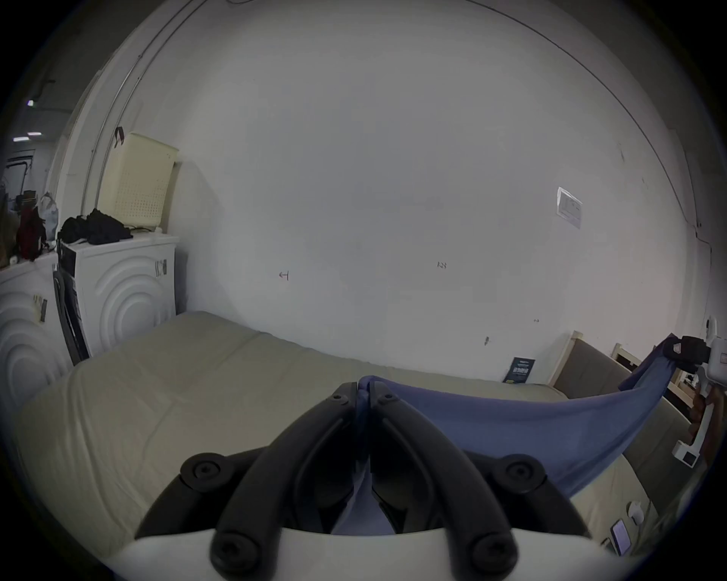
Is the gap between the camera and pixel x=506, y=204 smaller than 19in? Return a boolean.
False
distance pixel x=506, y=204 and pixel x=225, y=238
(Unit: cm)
131.5
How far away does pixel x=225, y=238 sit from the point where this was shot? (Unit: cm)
88.8
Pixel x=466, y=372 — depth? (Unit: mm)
945
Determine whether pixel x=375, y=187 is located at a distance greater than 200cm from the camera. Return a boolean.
False
